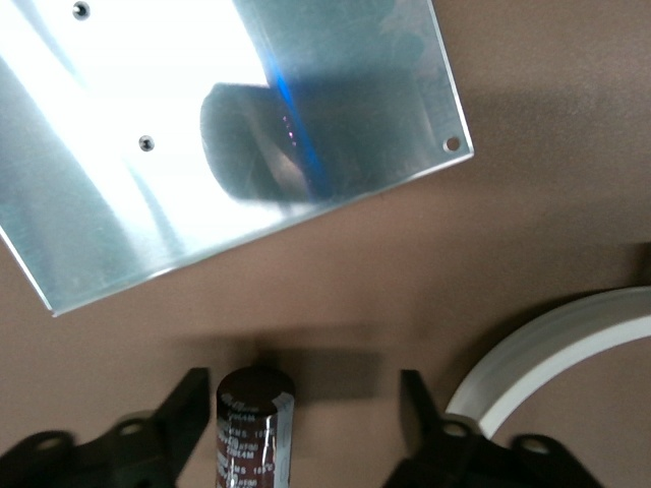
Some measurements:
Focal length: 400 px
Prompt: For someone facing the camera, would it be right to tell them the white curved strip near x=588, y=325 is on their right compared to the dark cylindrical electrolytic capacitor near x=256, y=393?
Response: no

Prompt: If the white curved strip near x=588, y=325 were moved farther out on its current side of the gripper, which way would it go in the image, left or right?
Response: right

